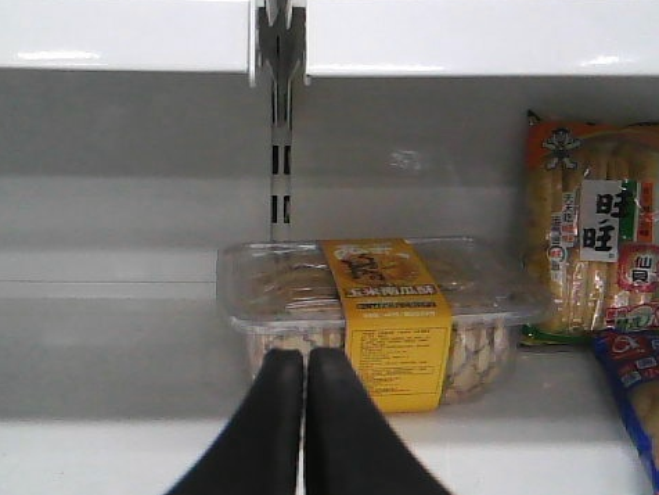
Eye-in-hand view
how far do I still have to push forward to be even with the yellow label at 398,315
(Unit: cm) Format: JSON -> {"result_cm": 31}
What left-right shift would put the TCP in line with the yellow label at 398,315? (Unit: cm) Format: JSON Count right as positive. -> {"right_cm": 6}
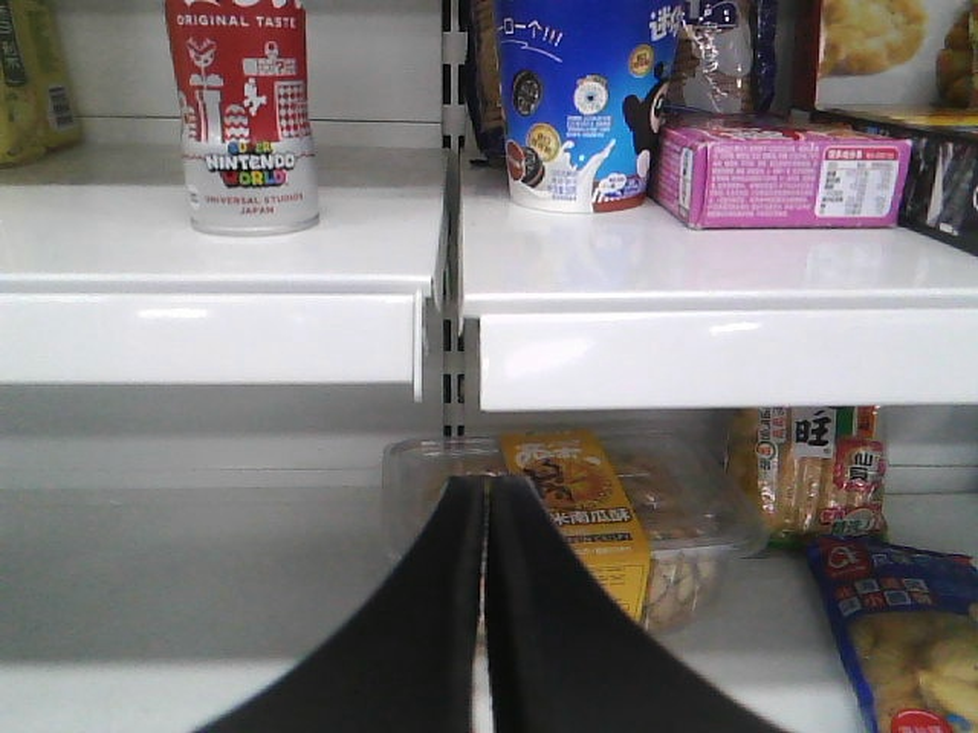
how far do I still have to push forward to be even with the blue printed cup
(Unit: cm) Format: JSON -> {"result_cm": 24}
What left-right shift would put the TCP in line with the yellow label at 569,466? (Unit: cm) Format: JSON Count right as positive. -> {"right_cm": 6}
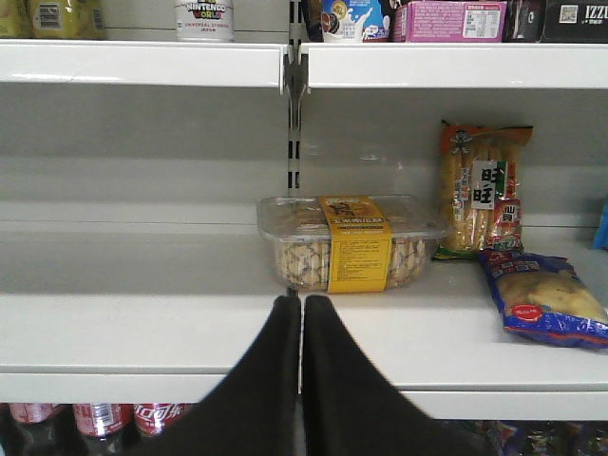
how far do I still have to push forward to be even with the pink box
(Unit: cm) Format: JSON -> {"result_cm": 34}
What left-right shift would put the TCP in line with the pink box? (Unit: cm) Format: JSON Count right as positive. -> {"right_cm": 12}
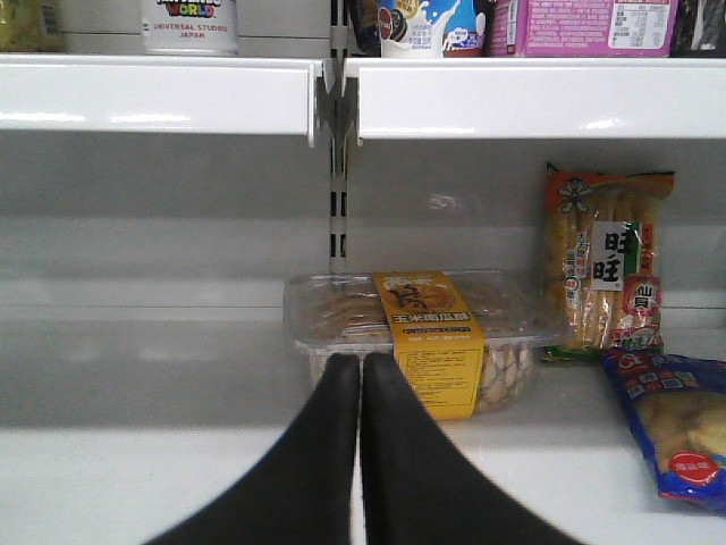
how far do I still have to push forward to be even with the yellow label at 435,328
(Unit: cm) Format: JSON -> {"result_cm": 30}
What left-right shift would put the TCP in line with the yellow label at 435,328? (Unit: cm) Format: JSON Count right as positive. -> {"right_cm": 6}
